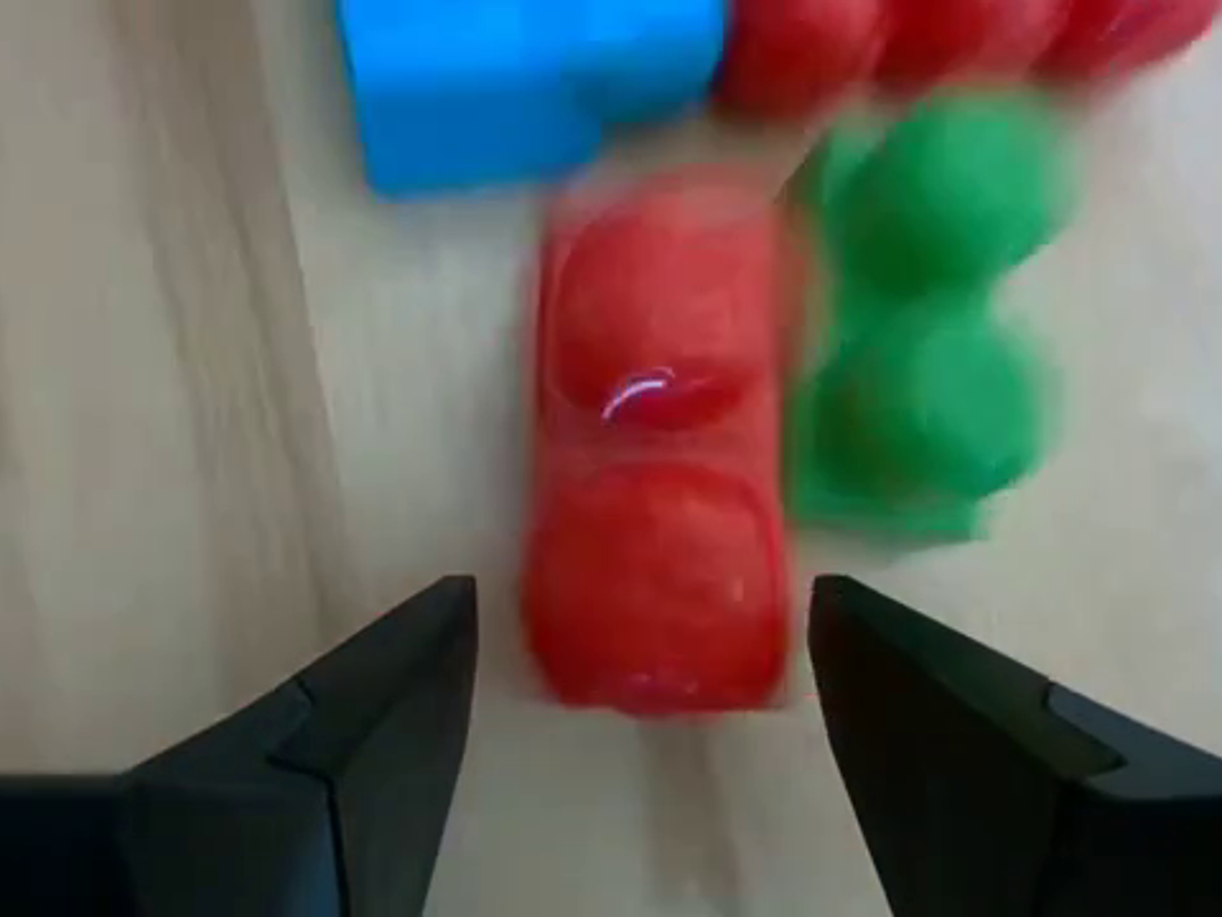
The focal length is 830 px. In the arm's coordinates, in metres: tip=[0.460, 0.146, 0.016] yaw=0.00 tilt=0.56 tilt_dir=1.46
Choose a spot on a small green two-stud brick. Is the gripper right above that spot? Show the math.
Small green two-stud brick: at (917, 334)
Going straight down, the gripper lands at: (643, 601)
Gap right in the image ≈ 0.034 m
Gap up in the image ≈ 0.033 m
Image right, in the arm's axes = (cos(yaw), sin(yaw)) = (cos(0.00), sin(0.00)) = (1.000, 0.000)
Image up, in the arm's axes = (-sin(yaw), cos(yaw)) = (0.000, 1.000)
Move = gap right * image right + gap up * image up = 0.034 * (1.000, 0.000) + 0.033 * (0.000, 1.000) = (0.034, 0.033) m
Goal = tip + move = (0.460, 0.146) + (0.034, 0.033) = (0.494, 0.179) m
Length of the move = sqrt(0.034^2 + 0.033^2) = 0.047 m
Lined up (within 0.02 m)? 0.047 >= 0.02, so no
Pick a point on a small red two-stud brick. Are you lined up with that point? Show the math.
Small red two-stud brick: at (660, 434)
Going straight down, the gripper lands at: (643, 601)
Gap right in the image ≈ 0.001 m
Gap up in the image ≈ 0.021 m
Image right, in the arm's axes = (cos(yaw), sin(yaw)) = (cos(0.00), sin(0.00)) = (1.000, 0.000)
Image up, in the arm's axes = (-sin(yaw), cos(yaw)) = (0.000, 1.000)
Move = gap right * image right + gap up * image up = 0.001 * (1.000, 0.000) + 0.021 * (0.000, 1.000) = (0.001, 0.021) m
Goal = tip + move = (0.460, 0.146) + (0.001, 0.021) = (0.461, 0.167) m
Length of the move = sqrt(0.001^2 + 0.021^2) = 0.021 m
Lined up (within 0.02 m)? 0.021 >= 0.02, so no
